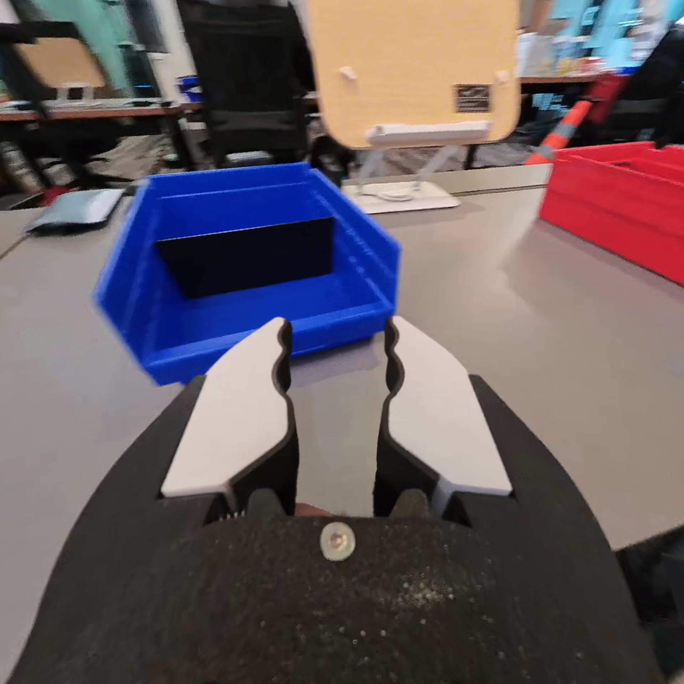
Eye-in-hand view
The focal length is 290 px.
Would you say the spot at pixel [222, 106] or the grey tabletop at [518, 314] is farther from the camera? The spot at pixel [222, 106].
please estimate depth for the spot at pixel [661, 59]
I need it in mm. Roughly is fine. 1891 mm.
The black divider at [246, 255]: more than 810 mm from the lens or not? (yes/no) No.
The spot at pixel [246, 298] or the spot at pixel [23, 415], which one's closer? The spot at pixel [23, 415].
So how much further back is the spot at pixel [31, 57] than the spot at pixel [630, 312], then (mm)? Roughly is fine. 1372 mm.
If I'm looking through this camera, how far away is the spot at pixel [508, 263] (mm)? Roughly is fine. 411 mm.
